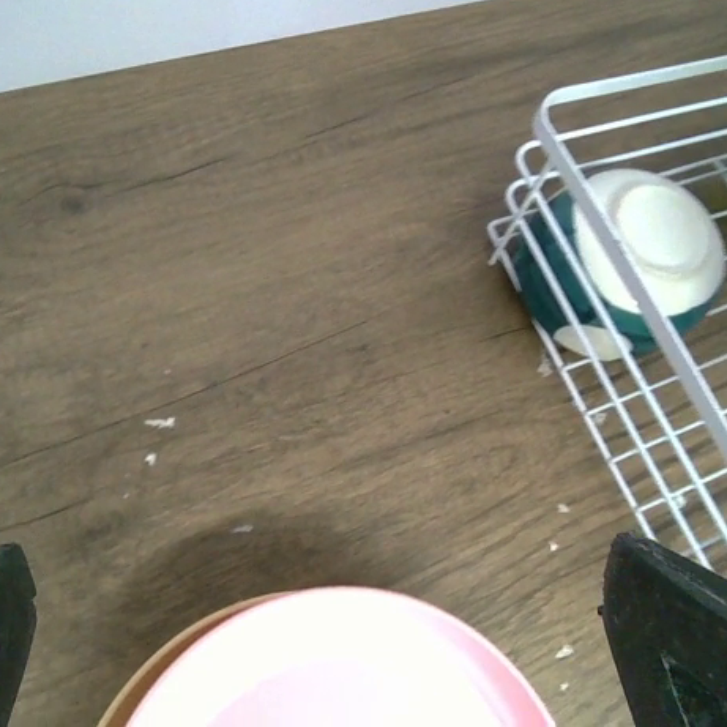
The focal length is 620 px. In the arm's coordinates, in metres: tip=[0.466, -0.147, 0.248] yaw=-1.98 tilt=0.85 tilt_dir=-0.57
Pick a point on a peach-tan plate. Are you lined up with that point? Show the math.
Peach-tan plate: at (152, 688)
Spot straight below the gripper: (238, 603)
Gap right in the picture ~ -0.034 m
Gap up in the picture ~ -0.032 m
Picture right, in the arm's axes = (cos(yaw), sin(yaw)) = (cos(-1.98), sin(-1.98)) = (-0.398, -0.917)
Picture up, in the arm's axes = (-sin(yaw), cos(yaw)) = (0.917, -0.398)
Move = gap right * picture right + gap up * picture up = -0.034 * (-0.398, -0.917) + (-0.032) * (0.917, -0.398) = (-0.016, 0.044) m
New position = tip + move = (0.466, -0.147) + (-0.016, 0.044) = (0.450, -0.103) m
Distance to move = sqrt((-0.016)**2 + 0.044**2) = 0.047 m
Lined up (within 0.02 m)? 0.047 >= 0.02, so no
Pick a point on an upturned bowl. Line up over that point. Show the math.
Upturned bowl: at (667, 227)
Spot straight below the gripper: (238, 603)
Gap right in the picture ~ 0.220 m
Gap up in the picture ~ 0.186 m
Picture right, in the arm's axes = (cos(yaw), sin(yaw)) = (cos(-1.98), sin(-1.98)) = (-0.398, -0.917)
Picture up, in the arm's axes = (-sin(yaw), cos(yaw)) = (0.917, -0.398)
Move = gap right * picture right + gap up * picture up = 0.220 * (-0.398, -0.917) + 0.186 * (0.917, -0.398) = (0.083, -0.276) m
New position = tip + move = (0.466, -0.147) + (0.083, -0.276) = (0.549, -0.423) m
Distance to move = sqrt(0.083**2 + (-0.276)**2) = 0.288 m
Lined up to begin with (within 0.02 m)? 0.288 >= 0.02, so no
